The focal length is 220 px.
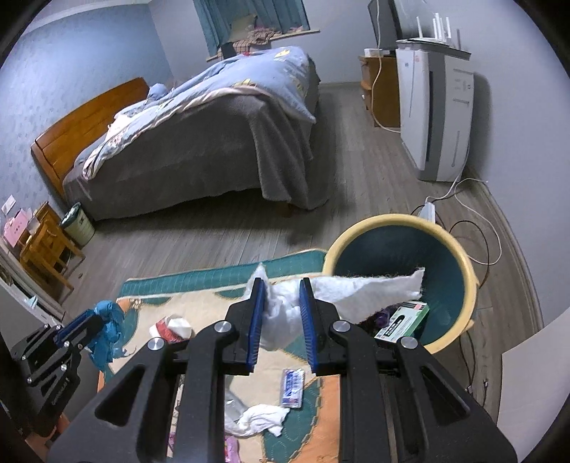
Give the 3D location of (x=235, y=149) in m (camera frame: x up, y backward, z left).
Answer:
(0.268, -0.656, 0.149)

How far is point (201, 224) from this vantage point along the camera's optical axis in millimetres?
931

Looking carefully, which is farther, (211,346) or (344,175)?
(344,175)

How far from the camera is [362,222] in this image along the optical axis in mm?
375

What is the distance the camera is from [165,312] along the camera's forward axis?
0.380 m

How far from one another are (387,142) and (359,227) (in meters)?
0.992

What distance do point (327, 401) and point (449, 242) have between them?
31.7 centimetres

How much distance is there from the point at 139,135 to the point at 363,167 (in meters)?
1.021

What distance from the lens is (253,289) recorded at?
0.107m

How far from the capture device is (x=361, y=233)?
0.371 metres

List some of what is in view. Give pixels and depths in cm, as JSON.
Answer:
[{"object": "blister strip", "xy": [293, 383], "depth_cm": 23.8}, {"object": "red-and-white pack", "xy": [171, 326], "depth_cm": 31.5}, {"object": "white tissue", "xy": [360, 290], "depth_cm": 12.4}, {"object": "glove", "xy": [107, 321], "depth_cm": 14.3}, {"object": "white wad", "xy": [262, 419], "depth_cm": 20.8}, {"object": "rug", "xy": [200, 285], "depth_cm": 39.7}]

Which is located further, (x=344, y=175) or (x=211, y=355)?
(x=344, y=175)

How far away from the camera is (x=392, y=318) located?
413 millimetres

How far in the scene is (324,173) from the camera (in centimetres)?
98.2

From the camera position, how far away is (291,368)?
0.261 metres

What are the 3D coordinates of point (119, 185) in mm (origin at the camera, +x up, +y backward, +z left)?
(255, -917, 867)

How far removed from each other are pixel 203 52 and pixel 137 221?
2.816 meters

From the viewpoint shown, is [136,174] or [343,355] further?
[136,174]
